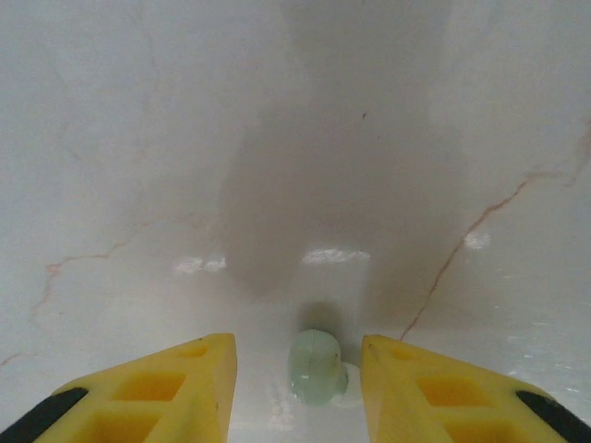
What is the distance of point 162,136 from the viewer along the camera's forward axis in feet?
0.274

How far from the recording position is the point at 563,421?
55 millimetres

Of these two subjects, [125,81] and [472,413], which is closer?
[472,413]

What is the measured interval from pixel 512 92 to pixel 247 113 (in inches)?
2.05

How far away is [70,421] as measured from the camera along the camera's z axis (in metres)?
0.055

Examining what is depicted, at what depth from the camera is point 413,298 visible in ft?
0.307

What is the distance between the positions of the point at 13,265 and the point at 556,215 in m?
0.149

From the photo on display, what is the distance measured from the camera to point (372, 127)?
75 mm

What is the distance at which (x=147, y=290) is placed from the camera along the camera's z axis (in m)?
0.107

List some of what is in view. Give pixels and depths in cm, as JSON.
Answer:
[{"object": "small pale teal earbud", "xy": [317, 367], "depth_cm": 9.2}]

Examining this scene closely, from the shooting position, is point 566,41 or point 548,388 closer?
point 566,41

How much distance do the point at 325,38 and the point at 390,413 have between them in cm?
7.3

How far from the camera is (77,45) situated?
0.077 m

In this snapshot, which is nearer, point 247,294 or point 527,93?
point 527,93

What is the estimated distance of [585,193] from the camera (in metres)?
0.075

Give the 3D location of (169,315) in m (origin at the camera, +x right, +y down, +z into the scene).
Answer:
(-0.038, 0.029, 0.111)

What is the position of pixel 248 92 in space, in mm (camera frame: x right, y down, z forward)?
(-9, -27, 76)

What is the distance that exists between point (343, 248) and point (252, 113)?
3.9 cm
